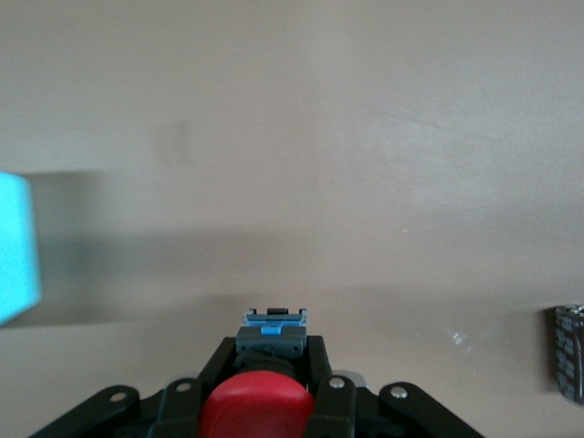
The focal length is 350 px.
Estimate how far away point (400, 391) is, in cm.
10.8
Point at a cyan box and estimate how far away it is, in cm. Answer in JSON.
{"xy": [16, 246], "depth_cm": 23.1}
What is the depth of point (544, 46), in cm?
24.1
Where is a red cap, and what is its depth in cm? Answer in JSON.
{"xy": [255, 407], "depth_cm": 10.7}
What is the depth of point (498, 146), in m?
0.246
